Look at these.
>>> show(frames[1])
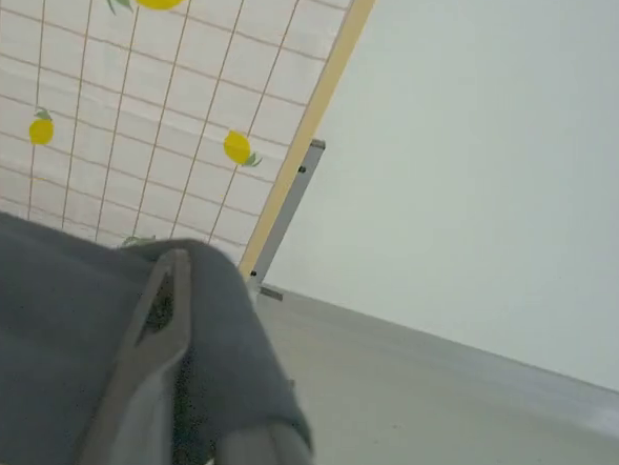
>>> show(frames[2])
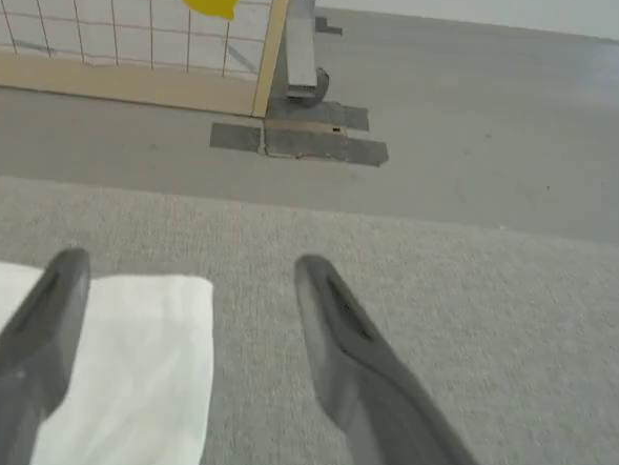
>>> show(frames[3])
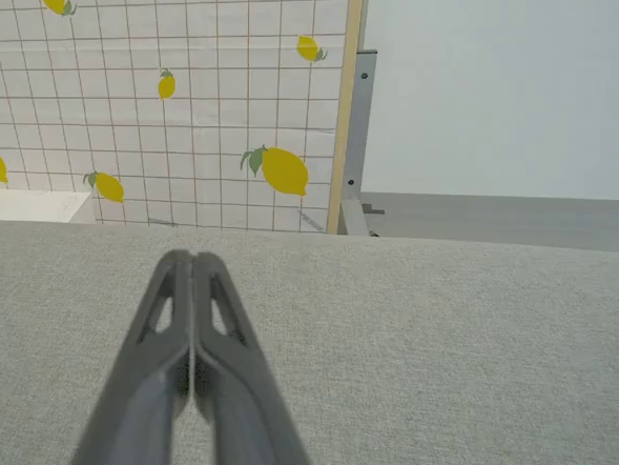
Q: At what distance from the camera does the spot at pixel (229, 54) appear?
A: 84 cm
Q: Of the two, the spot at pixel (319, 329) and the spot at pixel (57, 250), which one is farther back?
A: The spot at pixel (57, 250)
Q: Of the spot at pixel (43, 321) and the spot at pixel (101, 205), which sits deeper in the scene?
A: The spot at pixel (101, 205)
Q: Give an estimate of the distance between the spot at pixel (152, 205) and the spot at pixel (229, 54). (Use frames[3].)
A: 33 cm
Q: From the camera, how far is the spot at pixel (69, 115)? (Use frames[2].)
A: 71 cm
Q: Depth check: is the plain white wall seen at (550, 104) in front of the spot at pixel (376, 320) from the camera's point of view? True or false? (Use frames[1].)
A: True
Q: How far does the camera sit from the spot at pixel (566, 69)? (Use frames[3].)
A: 104 cm
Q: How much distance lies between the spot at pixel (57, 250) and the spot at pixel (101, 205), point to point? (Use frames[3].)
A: 62 cm
